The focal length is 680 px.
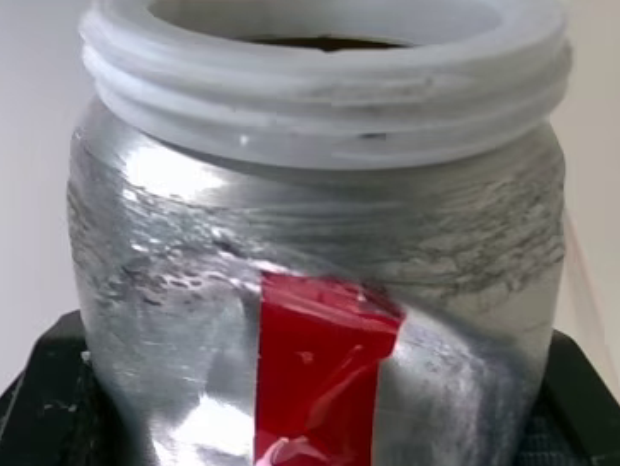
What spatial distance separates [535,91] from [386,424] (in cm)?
3.1

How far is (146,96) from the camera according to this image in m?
0.055

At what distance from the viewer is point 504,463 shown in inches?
2.83

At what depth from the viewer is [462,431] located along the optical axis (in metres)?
0.064

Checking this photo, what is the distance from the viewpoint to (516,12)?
0.067 meters

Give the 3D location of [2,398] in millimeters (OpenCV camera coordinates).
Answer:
(-31, 17, 64)

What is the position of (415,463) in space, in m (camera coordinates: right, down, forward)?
(0.010, 0.022, 0.064)

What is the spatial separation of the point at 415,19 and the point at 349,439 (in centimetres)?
4.2

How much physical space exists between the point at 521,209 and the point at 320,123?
2.0cm

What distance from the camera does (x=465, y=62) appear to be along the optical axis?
2.16 inches

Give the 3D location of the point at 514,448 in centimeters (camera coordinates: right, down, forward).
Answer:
(2.1, 2.2, 7.2)

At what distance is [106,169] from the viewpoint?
5.9cm

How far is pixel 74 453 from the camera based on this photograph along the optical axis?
0.199 feet

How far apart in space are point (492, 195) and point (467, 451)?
0.083 ft

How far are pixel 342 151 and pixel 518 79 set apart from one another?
0.016 meters

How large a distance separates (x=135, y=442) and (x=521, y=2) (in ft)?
0.189

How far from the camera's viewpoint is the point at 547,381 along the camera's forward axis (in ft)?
0.241

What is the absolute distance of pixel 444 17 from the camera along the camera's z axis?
7.0 centimetres
